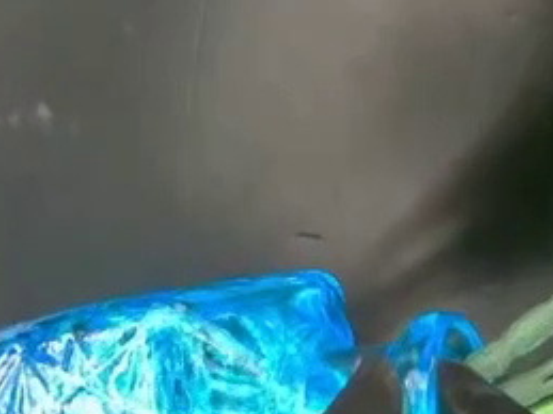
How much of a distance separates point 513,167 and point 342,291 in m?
0.066

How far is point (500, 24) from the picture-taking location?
212mm

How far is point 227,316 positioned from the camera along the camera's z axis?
15.1cm

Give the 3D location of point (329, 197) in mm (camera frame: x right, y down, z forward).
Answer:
(16, -3, 202)

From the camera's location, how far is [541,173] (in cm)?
20.9

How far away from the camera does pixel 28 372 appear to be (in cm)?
14.9

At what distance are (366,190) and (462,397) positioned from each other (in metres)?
0.122

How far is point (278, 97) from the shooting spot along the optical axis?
0.203m

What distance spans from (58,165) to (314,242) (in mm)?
73

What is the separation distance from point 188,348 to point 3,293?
70 millimetres

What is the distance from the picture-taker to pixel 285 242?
0.655 feet

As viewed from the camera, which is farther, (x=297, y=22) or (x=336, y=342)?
(x=297, y=22)

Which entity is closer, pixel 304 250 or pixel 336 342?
pixel 336 342

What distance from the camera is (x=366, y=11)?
0.683 feet

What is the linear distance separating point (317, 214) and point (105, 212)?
2.30 inches

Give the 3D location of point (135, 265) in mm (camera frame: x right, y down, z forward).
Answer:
(-38, 16, 195)

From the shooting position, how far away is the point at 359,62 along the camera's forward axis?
207 mm

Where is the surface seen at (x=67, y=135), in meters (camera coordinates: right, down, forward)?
(-0.056, -0.019, 0.197)

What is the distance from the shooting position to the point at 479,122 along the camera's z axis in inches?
8.22

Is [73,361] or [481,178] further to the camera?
[481,178]

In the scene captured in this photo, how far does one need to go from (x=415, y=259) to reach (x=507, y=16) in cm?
8.1
